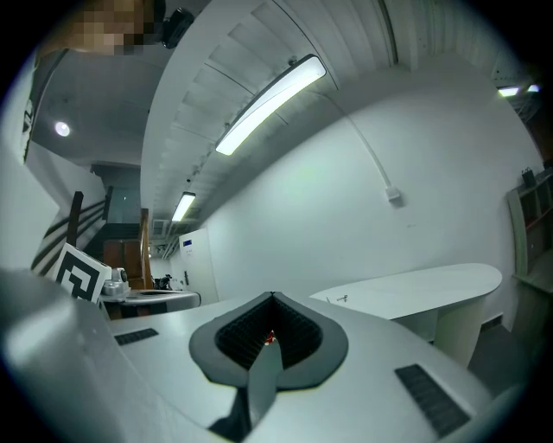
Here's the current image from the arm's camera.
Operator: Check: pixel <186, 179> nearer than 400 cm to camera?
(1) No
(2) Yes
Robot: (2) Yes
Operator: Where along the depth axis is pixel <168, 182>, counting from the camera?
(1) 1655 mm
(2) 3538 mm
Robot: (1) 1655 mm
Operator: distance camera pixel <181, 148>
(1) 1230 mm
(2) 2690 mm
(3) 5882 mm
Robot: (1) 1230 mm
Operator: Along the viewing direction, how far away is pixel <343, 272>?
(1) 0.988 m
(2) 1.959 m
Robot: (1) 0.988 m
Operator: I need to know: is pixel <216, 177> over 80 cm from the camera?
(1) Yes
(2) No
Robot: (1) Yes
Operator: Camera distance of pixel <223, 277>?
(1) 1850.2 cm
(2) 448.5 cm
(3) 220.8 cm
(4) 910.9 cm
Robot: (3) 220.8 cm
